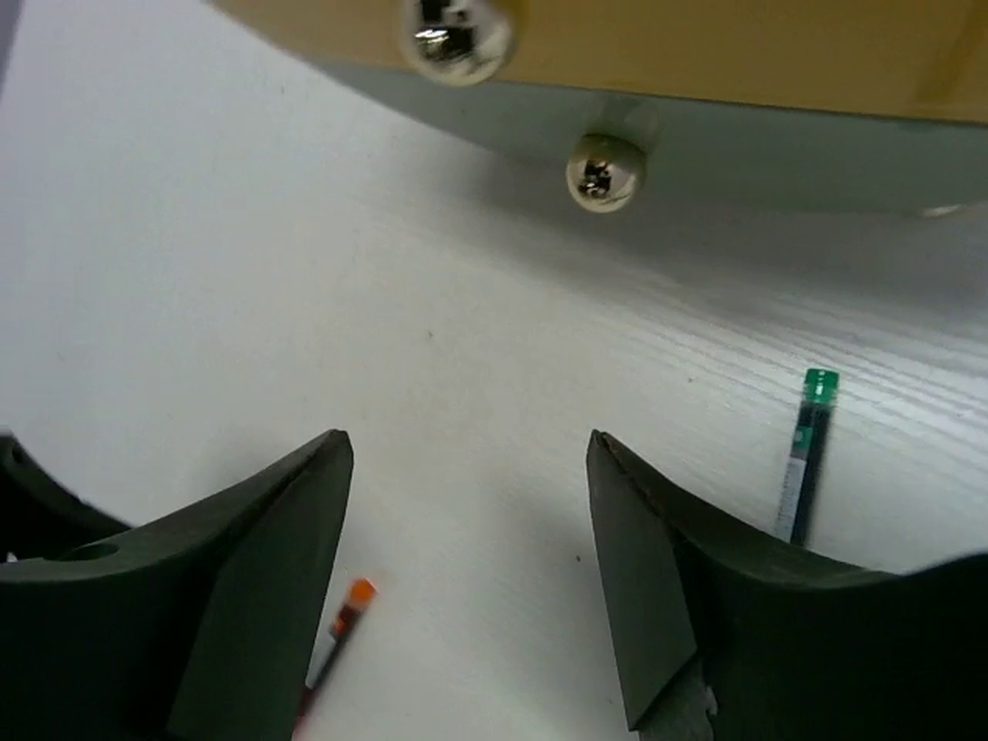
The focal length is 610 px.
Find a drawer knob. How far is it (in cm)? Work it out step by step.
Position in the image: (457, 42)
Endpoints: (402, 43), (513, 43)
Size in pixels = 513 - 402 = 111 px
Physical size ≈ 2.0 cm
Distance from the camera = focal length · physical size / size in pixels = 610 · 2.0 / 111 = 11.0 cm
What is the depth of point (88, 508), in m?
0.258
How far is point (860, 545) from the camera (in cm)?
18.2
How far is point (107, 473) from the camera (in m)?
0.411
